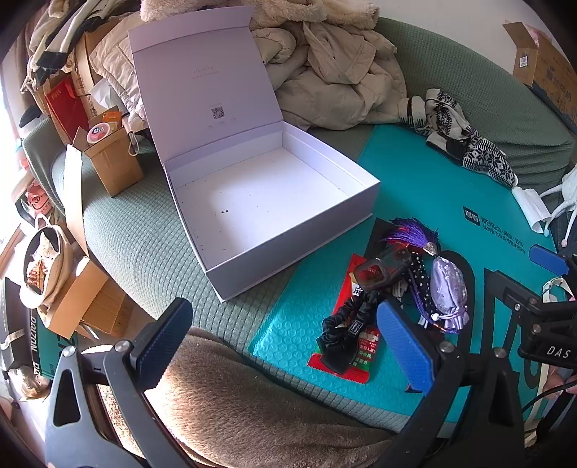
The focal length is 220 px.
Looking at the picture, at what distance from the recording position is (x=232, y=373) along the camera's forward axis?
168mm

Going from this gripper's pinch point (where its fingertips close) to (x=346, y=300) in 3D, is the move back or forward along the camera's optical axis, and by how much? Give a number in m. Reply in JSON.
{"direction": "forward", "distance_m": 0.069}

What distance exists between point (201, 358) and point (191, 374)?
23 millimetres

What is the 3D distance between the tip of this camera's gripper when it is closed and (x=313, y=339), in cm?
10.0

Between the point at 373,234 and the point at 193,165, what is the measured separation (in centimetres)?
29.4

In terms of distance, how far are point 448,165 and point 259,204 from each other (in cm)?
45.0

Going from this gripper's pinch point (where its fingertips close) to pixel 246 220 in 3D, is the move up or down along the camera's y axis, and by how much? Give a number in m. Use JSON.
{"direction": "up", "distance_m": 0.050}

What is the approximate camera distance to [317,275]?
242 mm

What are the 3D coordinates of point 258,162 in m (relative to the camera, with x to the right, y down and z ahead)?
(-0.046, -0.122, 0.376)

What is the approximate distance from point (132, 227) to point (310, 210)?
275mm

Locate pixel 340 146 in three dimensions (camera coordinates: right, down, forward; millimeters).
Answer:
(114, -176, 423)

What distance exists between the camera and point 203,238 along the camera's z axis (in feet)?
0.894

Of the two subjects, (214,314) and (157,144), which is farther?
(157,144)

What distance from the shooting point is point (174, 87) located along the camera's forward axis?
0.887 feet

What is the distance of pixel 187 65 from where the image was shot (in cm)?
26.8

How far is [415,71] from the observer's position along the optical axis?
1.408 feet

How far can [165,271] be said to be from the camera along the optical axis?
249 mm

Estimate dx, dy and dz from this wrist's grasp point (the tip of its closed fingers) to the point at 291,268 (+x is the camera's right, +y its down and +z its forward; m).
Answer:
(0.008, 0.006, 0.118)

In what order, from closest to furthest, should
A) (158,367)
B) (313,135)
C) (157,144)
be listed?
(158,367), (157,144), (313,135)

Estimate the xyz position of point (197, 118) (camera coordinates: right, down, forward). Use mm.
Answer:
(-139, -182, 303)

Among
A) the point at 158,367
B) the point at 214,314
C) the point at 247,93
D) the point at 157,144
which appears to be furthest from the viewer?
the point at 247,93

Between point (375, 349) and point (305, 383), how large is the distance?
0.073 meters

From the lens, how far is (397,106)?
465mm

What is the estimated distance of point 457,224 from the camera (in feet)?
0.943

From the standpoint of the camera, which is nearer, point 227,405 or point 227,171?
point 227,405

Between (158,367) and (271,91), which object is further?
(271,91)

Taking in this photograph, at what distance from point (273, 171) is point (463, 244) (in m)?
0.334
